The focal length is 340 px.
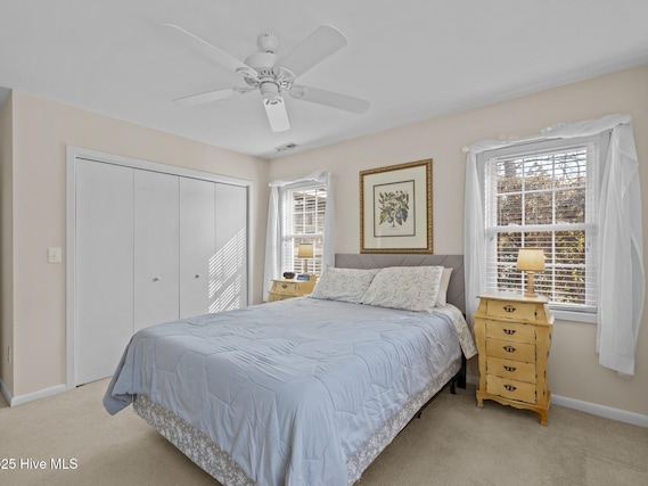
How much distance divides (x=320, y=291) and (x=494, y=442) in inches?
77.5

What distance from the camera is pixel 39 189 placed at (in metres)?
2.99

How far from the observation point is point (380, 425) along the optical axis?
5.60 feet

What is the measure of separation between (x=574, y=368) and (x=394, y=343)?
1.66m

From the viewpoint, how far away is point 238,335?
2.13m

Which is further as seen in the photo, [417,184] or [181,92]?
[417,184]

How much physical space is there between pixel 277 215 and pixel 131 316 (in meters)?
2.10

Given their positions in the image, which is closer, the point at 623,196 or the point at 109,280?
the point at 623,196

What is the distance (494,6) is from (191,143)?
11.1ft

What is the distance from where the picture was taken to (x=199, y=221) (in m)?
4.18

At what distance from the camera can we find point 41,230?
3001mm

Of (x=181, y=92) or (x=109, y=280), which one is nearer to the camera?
(x=181, y=92)

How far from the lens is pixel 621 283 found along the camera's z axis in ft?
7.45

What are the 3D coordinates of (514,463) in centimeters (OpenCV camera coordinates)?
(110, 127, 193)

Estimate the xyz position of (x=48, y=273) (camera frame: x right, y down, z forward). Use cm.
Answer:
(-236, 26, 304)

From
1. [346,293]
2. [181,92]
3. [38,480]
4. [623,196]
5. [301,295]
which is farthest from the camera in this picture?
[301,295]

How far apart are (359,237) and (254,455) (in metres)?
2.78

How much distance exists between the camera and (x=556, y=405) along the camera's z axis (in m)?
2.61

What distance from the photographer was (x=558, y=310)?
8.61ft

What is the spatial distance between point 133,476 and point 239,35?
2.56 meters

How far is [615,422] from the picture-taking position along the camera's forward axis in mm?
2337

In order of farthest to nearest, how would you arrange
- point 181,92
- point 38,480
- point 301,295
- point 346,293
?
point 301,295, point 346,293, point 181,92, point 38,480

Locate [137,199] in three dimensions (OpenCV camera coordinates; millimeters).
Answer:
(-1933, -450, 3643)
